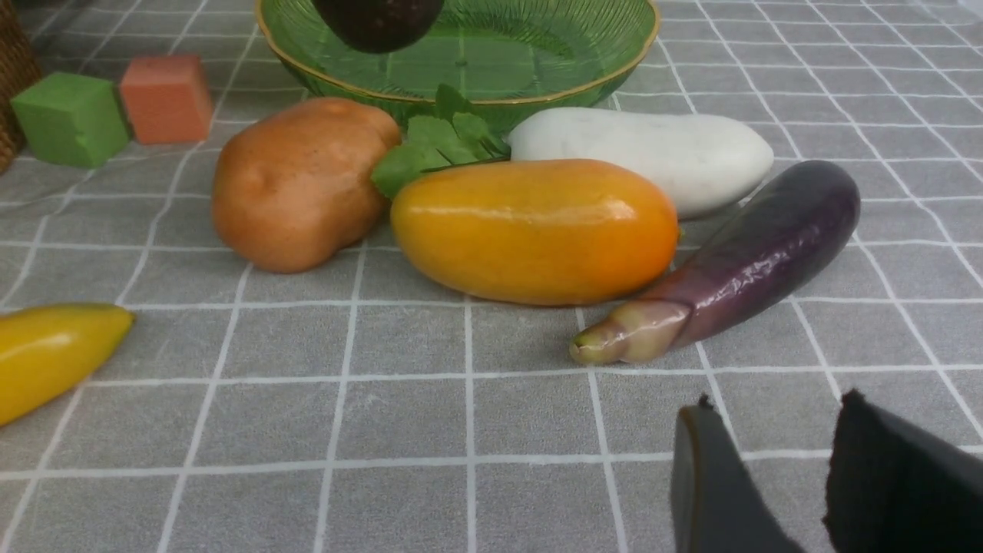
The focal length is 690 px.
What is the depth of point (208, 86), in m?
0.435
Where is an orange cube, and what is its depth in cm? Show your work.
Pixel: (165, 94)
Edges: (163, 56), (169, 142)
Span in pixels = √((169 − 163)² + (142 − 56)²) = 86 px
Physical span ≈ 4.7 cm
Distance = focal length × physical span ÷ span in pixels = 690 × 4.7 ÷ 86 = 37.7 cm
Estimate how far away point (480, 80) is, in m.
0.454
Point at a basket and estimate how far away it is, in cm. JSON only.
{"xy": [18, 62], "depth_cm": 37.9}
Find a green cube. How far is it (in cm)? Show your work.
Pixel: (70, 112)
Edges: (53, 73), (94, 168)
Span in pixels = √((94 − 53)² + (168 − 73)²) = 103 px
Physical span ≈ 5.5 cm
Distance = focal length × physical span ÷ span in pixels = 690 × 5.5 ÷ 103 = 36.8 cm
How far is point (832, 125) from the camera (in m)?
0.428
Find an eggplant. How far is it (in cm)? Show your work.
Pixel: (779, 240)
Edges: (698, 250), (751, 317)
Span in pixels = √((751 − 698)² + (317 − 250)²) = 85 px
Physical span ≈ 3.4 cm
Distance = focal length × physical span ÷ span in pixels = 690 × 3.4 ÷ 85 = 27.6 cm
